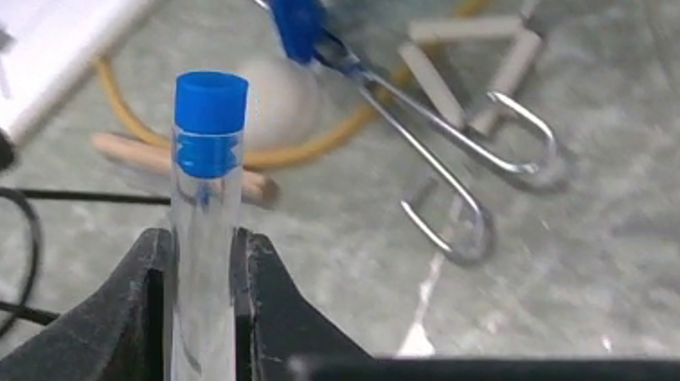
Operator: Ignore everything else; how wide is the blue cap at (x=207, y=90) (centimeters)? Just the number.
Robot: 1.2
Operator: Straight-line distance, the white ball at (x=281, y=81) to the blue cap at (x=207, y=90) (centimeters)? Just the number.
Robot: 33.9
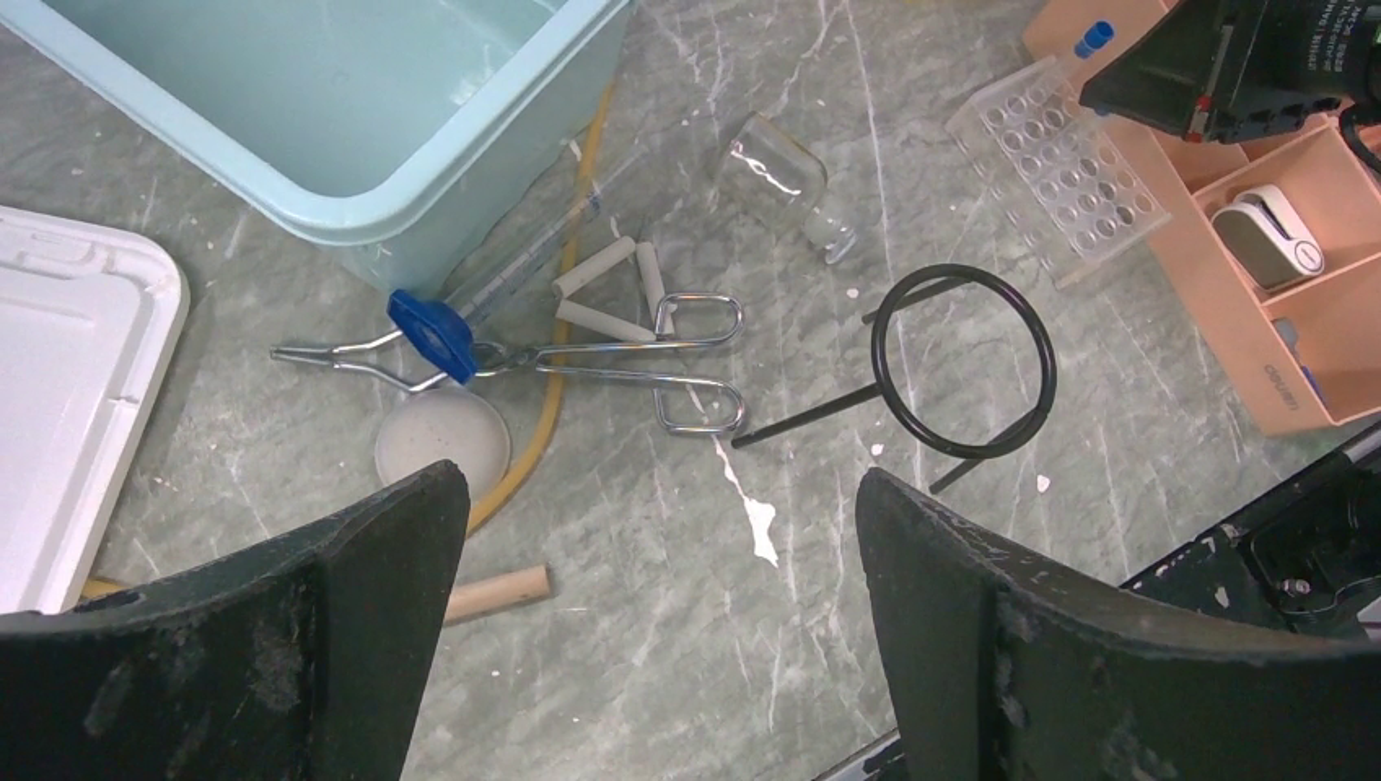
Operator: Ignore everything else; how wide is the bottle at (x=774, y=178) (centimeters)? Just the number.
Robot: 4.8
